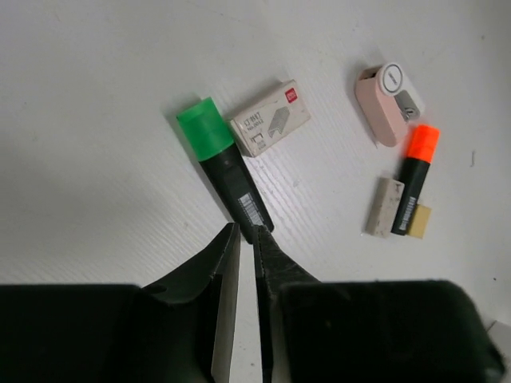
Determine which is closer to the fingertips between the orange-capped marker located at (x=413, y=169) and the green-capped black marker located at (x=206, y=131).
The green-capped black marker.
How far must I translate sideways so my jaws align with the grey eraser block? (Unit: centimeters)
Right 12.4 cm.
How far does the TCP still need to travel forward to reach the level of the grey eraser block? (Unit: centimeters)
9.7 cm.
